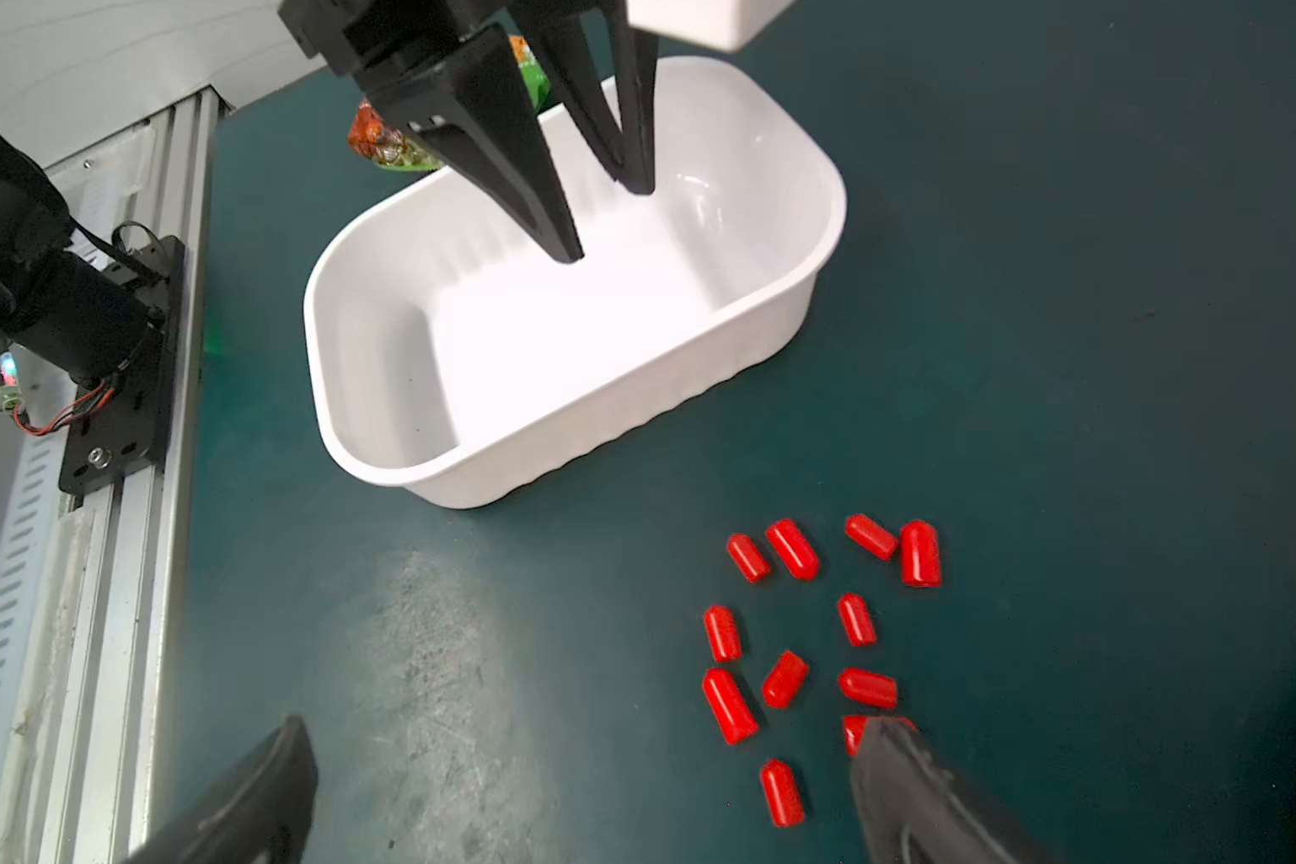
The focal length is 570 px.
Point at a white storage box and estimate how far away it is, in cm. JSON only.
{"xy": [490, 357], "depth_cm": 33.8}
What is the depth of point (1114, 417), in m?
0.24
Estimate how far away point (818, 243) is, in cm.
25.0
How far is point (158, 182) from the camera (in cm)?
53.0
